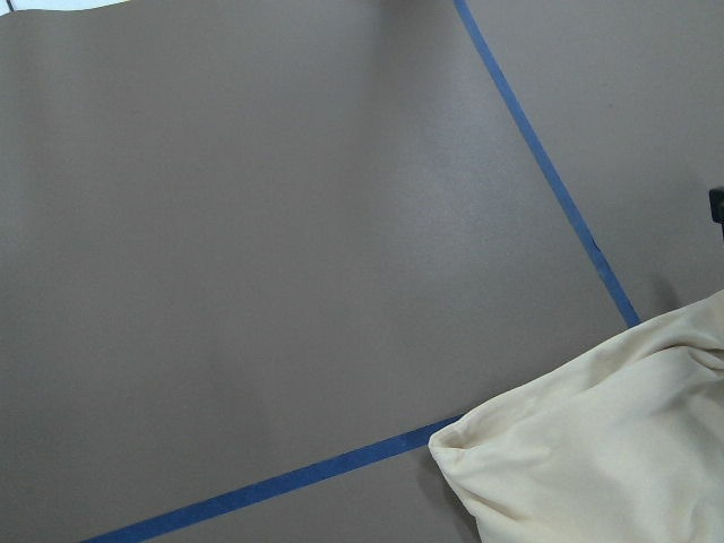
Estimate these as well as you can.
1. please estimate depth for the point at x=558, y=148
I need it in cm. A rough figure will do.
Approx. 39 centimetres.
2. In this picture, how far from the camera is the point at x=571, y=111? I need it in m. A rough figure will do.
Approx. 0.41 metres.
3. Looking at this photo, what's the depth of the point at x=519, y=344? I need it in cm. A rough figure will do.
Approx. 34 centimetres.
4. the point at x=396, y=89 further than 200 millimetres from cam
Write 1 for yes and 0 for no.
1
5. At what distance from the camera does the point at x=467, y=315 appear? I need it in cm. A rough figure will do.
Approx. 34 centimetres.
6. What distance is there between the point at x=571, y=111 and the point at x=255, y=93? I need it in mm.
Approx. 245 millimetres.
